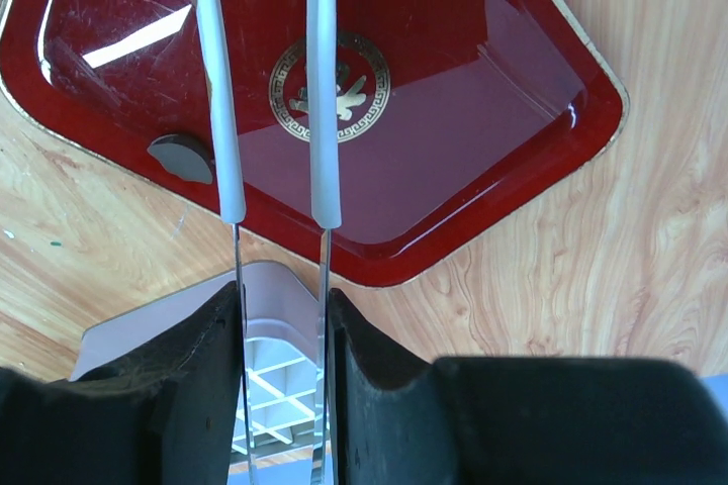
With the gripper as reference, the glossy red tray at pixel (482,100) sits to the right.
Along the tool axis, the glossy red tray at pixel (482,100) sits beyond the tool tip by 102 mm.
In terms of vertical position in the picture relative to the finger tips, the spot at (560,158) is further up.
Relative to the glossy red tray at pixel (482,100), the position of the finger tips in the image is lower.
